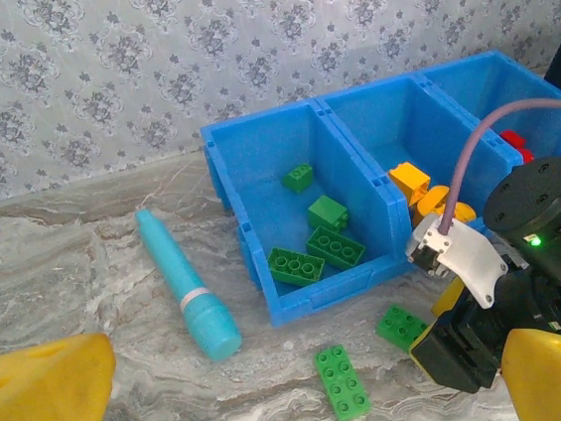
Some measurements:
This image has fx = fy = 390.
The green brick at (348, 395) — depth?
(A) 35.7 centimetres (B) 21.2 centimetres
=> (A) 35.7 centimetres
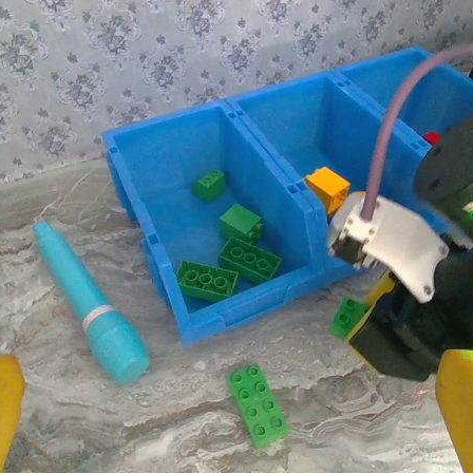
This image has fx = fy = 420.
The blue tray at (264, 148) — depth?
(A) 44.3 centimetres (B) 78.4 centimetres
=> (A) 44.3 centimetres
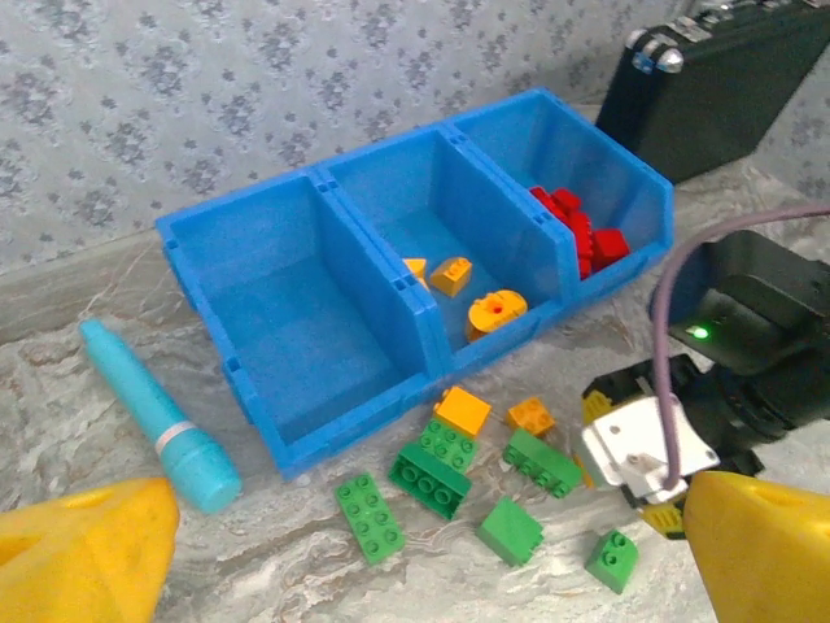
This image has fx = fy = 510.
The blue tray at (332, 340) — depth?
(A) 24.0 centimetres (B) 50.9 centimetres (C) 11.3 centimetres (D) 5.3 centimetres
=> (B) 50.9 centimetres
